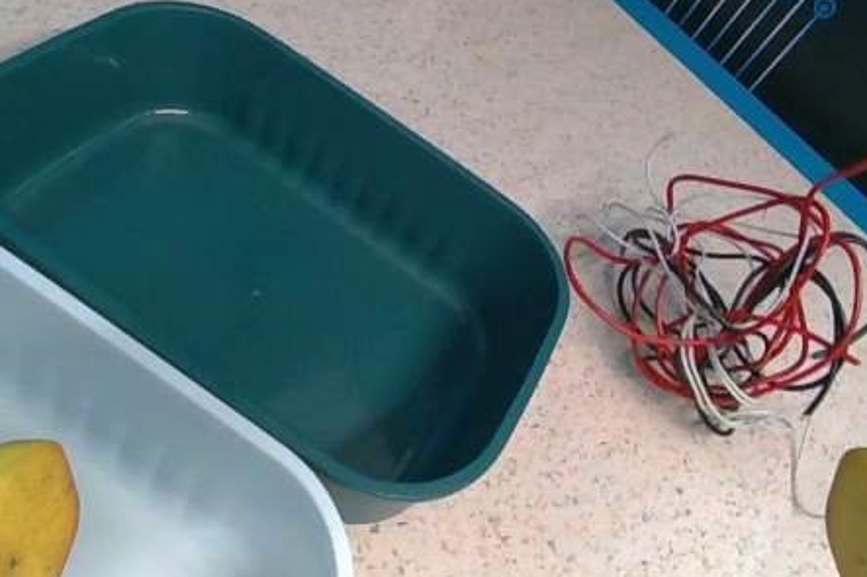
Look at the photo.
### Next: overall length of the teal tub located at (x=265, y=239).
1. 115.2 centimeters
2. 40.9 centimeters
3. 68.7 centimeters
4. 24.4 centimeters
4

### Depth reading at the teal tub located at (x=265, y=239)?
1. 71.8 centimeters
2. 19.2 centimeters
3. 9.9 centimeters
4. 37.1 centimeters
4

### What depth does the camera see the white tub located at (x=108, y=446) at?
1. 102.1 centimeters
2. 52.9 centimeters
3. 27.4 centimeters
3

